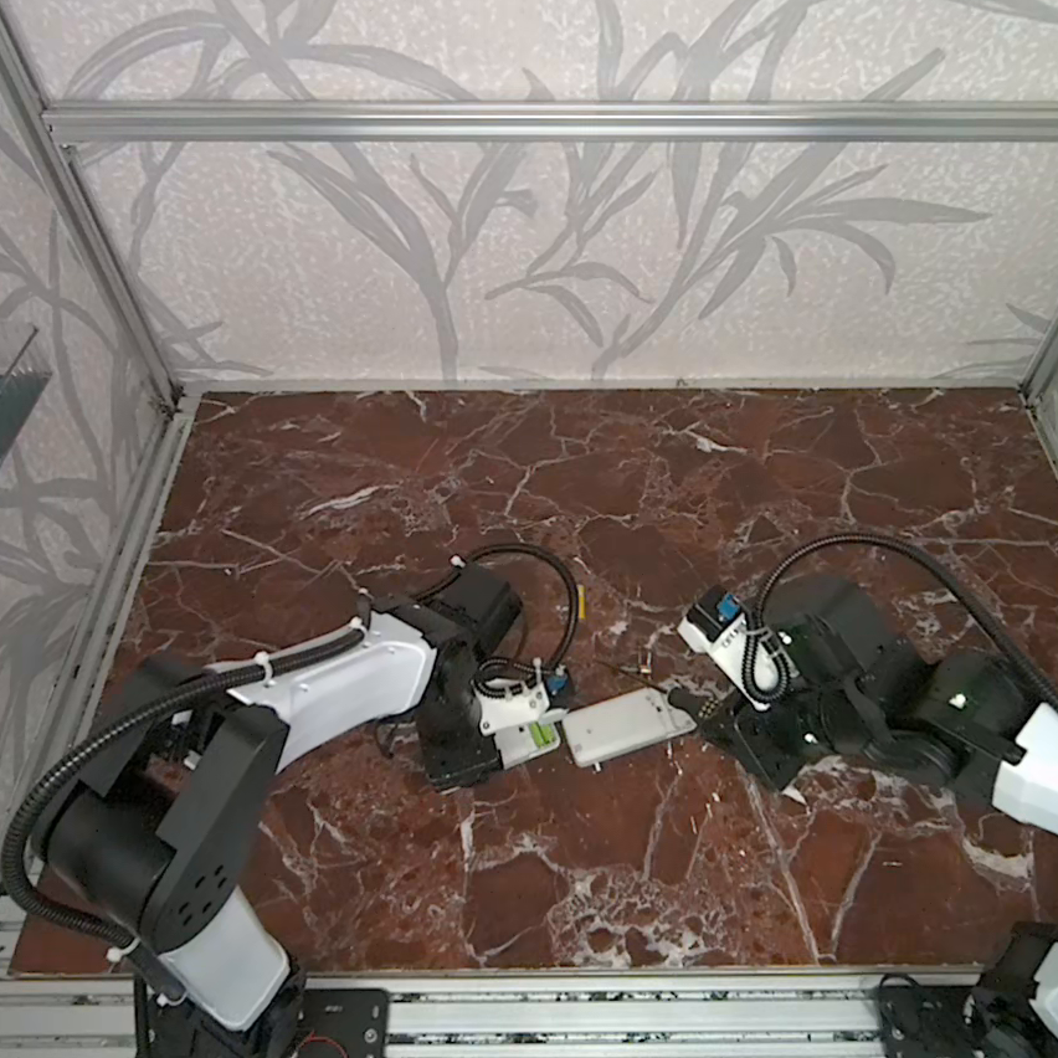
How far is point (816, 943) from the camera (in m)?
0.809
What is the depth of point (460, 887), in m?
0.841
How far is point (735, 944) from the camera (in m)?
0.809
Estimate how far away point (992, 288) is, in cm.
117.6
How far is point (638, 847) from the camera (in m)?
0.865
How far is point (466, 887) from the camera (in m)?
0.841
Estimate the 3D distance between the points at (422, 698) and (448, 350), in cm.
67.6
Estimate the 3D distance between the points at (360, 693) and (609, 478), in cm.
60.9
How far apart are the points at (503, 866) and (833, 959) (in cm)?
30.3
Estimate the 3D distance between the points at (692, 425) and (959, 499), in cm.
34.4
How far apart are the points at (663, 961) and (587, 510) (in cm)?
50.0
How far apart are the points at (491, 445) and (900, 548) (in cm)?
64.0
